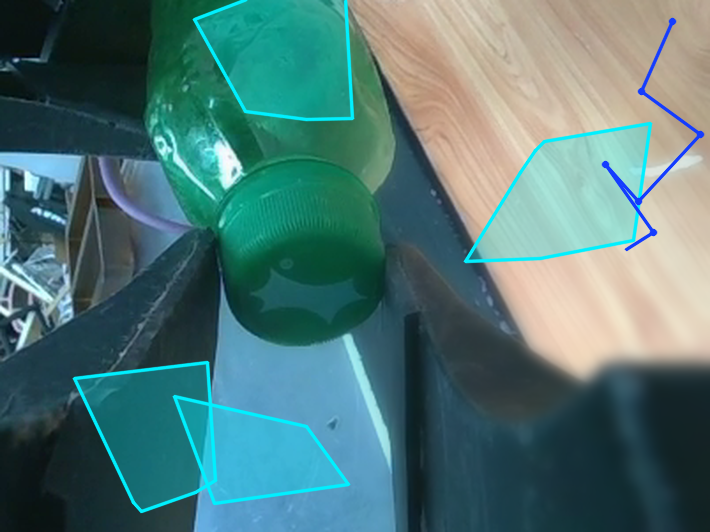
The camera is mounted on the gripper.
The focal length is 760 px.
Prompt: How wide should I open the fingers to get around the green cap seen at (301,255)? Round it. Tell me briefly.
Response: roughly 3 centimeters

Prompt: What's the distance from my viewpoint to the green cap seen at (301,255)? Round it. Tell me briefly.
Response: 13 centimeters, roughly.

